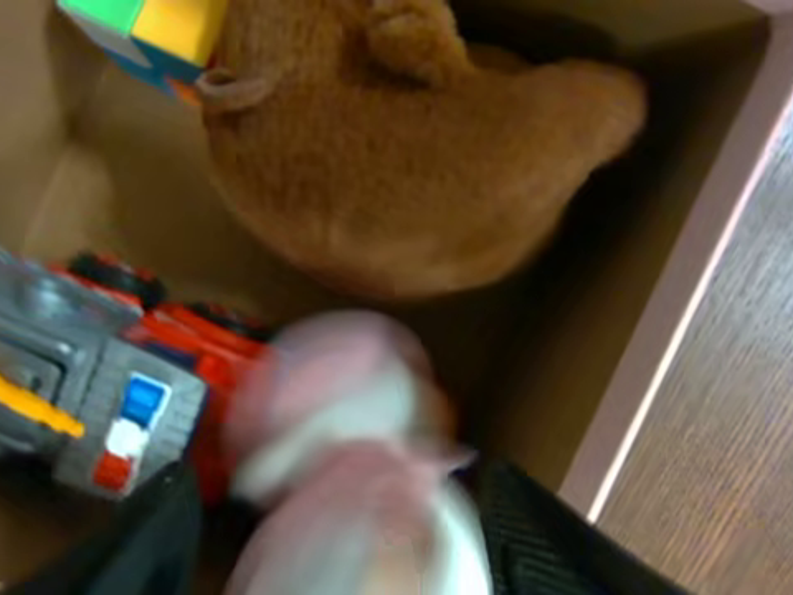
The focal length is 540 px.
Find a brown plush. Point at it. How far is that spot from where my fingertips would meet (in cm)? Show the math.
Where the fingertips would meet: at (338, 488), depth ≈ 9.5 cm
Brown plush: at (390, 149), depth ≈ 13.7 cm
Forward = object depth - fingertip depth = 13.7 - 9.5 = 4.2 cm
Right of the fingertips ≈ 1.3 cm
Down from the fingertips ≈ -7.2 cm
Straight-line distance = sqrt(forward^2 + right^2 + down^2) = sqrt(4.2^2 + 1.3^2 + (-7.2)^2) = 8.4 cm
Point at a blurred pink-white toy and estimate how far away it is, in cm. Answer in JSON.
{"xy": [342, 420], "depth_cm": 14.2}
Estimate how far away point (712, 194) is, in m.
0.115
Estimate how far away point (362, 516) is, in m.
0.121
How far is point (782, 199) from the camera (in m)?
0.204
